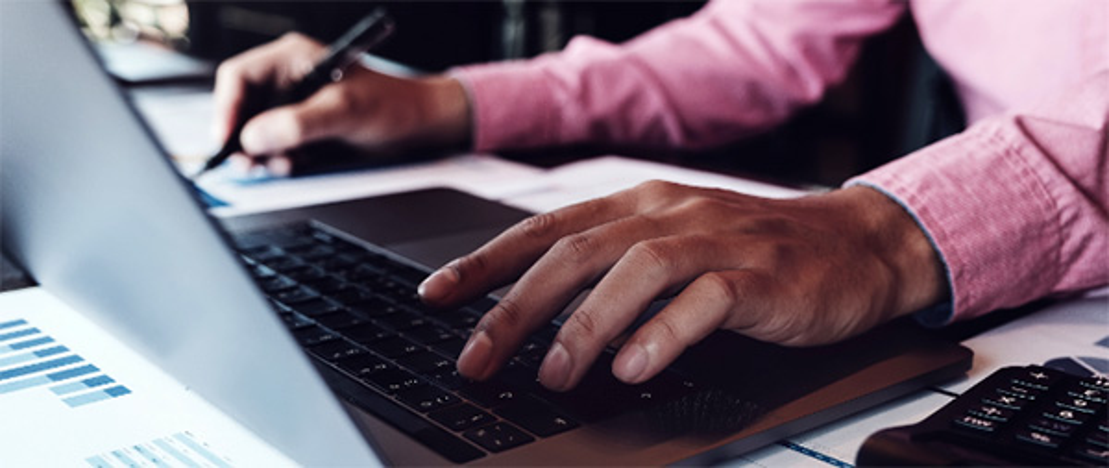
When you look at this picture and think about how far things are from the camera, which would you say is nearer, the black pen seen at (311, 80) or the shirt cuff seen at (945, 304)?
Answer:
the shirt cuff
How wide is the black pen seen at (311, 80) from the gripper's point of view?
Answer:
1.0 cm
